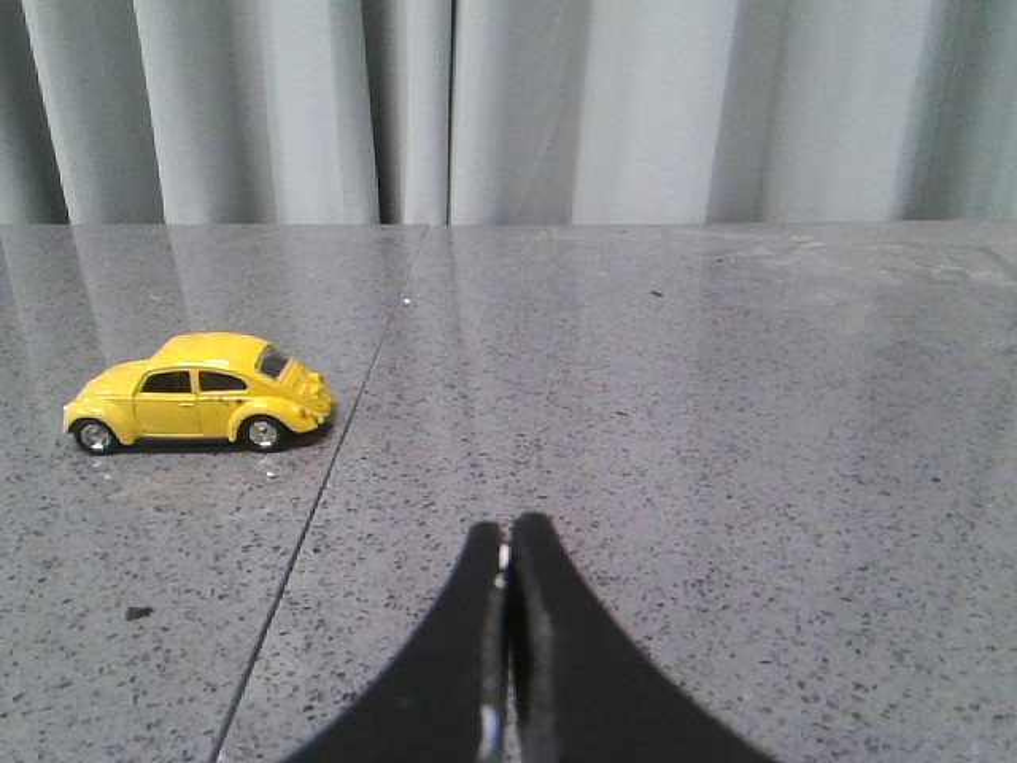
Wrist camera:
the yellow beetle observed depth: 0.319 meters.
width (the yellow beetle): 0.048 meters.
